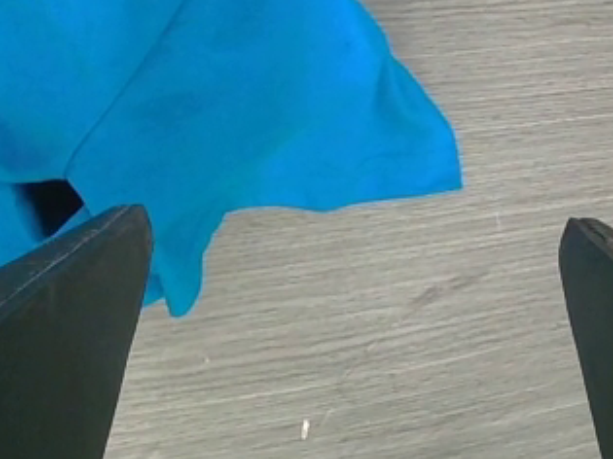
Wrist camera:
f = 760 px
How far away from the viewer does the blue t-shirt at <32, 28> sit? In centimetres, please. Leave out the unit. 23.2
What depth does the camera see the spot at <294, 141> at? In centimetres, please. Leave out the unit. 27.8
depth from camera for the spot at <432, 129>
In centimetres, please. Leave out the unit. 31.9
Need depth of the spot at <538, 271> from the camera. In centimetres, please. Leave out the unit. 35.5
Checking: how far is the spot at <127, 389> from my camera right now? In centimetres, please. Leave out the unit. 32.8
Checking: how far is the spot at <359, 150> from my camera right now? In centimetres, please. Leave out the unit. 30.9
Distance of the spot at <287, 321> from the lens? In centimetres, please. Leave out the unit. 33.6
What distance separates the spot at <329, 290> from the camera? In centimetres, please. Leave out the unit. 33.7
